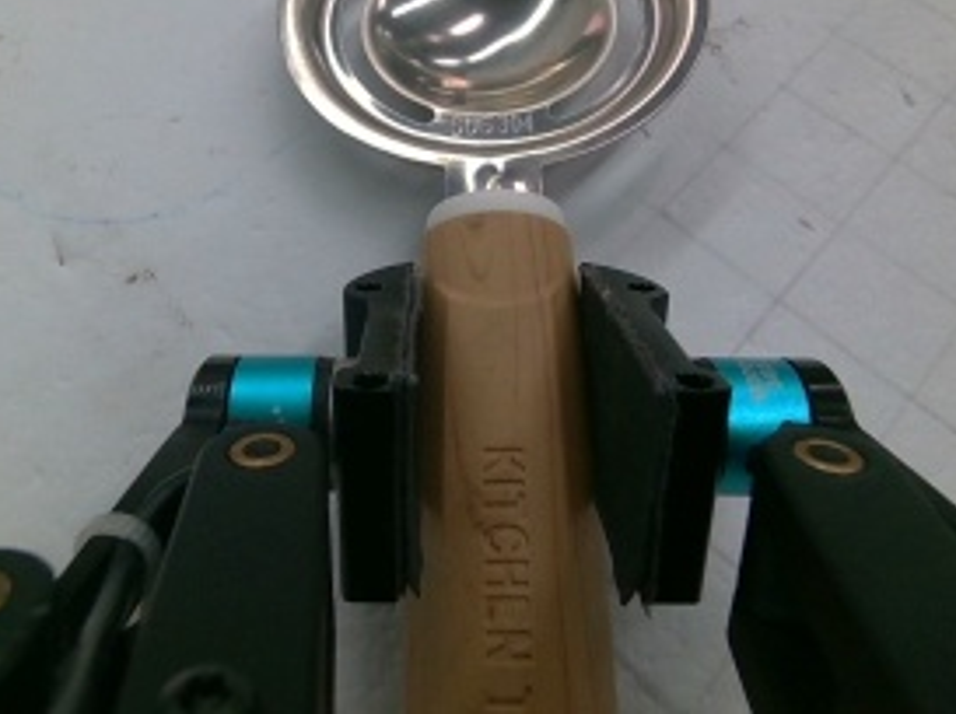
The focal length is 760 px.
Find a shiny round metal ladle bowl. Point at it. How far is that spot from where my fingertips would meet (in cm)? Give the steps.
Where the fingertips would meet: at (493, 335), depth ≈ 11.2 cm
Shiny round metal ladle bowl: at (492, 5), depth ≈ 12.5 cm
Forward = object depth − fingertip depth = 12.5 − 11.2 = 1.3 cm
Right of the fingertips ≈ 0.1 cm
Down from the fingertips ≈ -5.4 cm
Distance = √(forward² + right² + down²) = √(1.3² + 0.1² + (-5.4)²) = 5.6 cm
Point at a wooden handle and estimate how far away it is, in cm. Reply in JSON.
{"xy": [509, 614], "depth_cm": 7.2}
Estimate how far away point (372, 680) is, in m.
0.086
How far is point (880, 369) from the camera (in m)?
0.115
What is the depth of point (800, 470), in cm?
6.5
